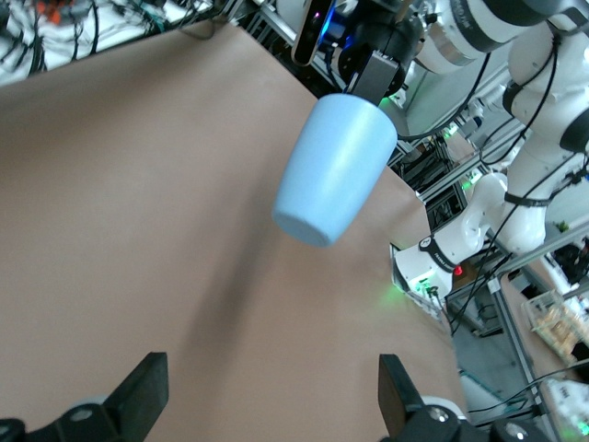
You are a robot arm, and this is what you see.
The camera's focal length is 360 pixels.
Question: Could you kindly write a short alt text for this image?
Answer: Wrist-camera view of a light-blue cup at another robot arm's gripper above a tan table.

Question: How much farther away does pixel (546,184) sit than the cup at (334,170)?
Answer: 498 mm.

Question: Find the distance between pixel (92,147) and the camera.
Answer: 603 mm.

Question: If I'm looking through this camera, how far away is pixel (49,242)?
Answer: 464 mm.

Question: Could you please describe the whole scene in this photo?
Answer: A tilted view shows a plain tan tabletop with a light-blue cup near a dark robot gripper at the top. A white robot arm with black bands and cables stands at the right, with metal framing and other equipment in the background. Two black gripper jaws are visible along the bottom edge.

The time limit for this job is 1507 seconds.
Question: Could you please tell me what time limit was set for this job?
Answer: The time limit for this job is 1507 seconds.

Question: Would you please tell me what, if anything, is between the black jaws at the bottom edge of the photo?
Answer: Nothing is held between those jaws; they are apart with only the bare tabletop visible between them.

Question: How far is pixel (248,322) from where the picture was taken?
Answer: 604 mm.

